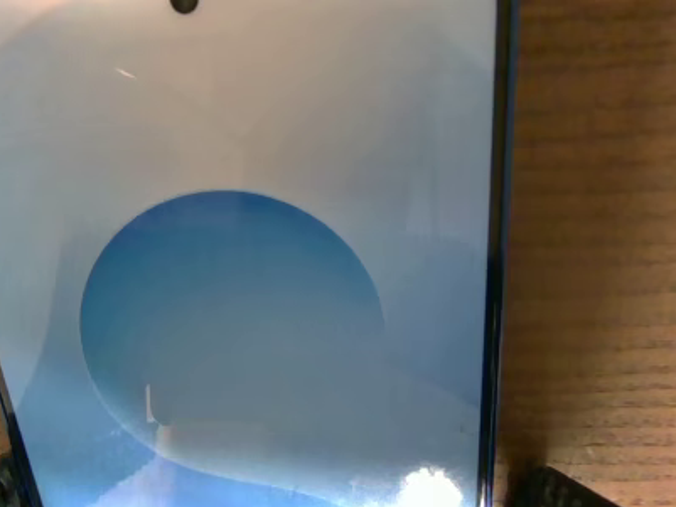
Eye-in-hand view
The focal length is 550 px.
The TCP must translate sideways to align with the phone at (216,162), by 7 millimeters to the left.
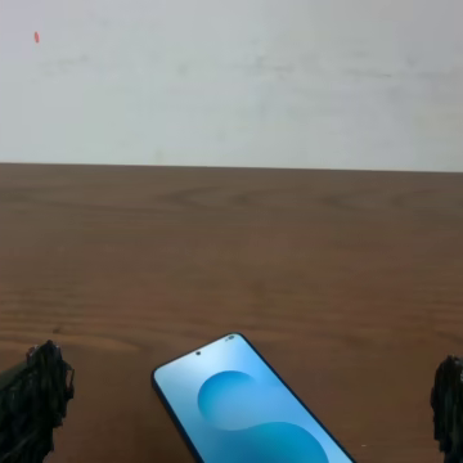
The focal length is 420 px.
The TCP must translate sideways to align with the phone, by 4 millimeters to the left.
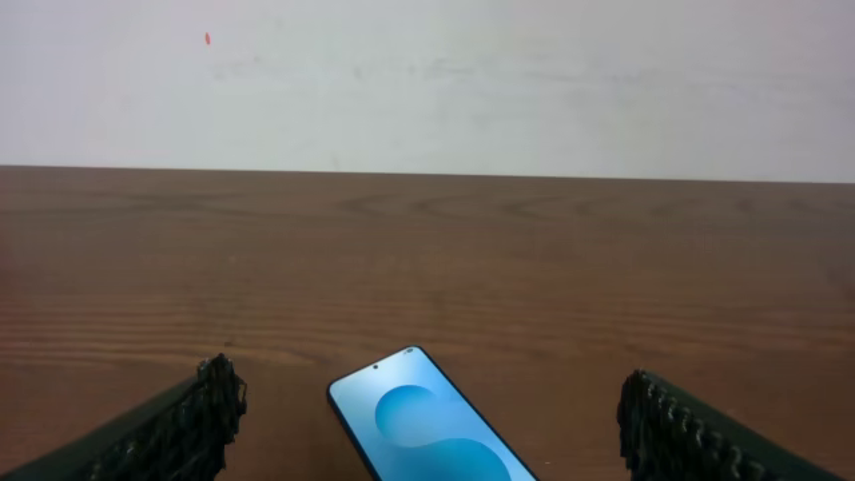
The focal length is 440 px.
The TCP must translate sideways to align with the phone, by 4 millimeters to the left.
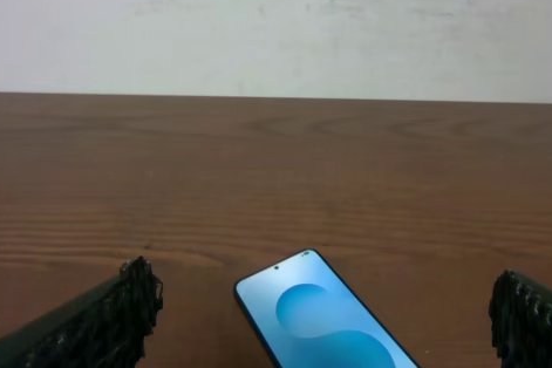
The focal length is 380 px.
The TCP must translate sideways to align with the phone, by 4 millimeters to the left.
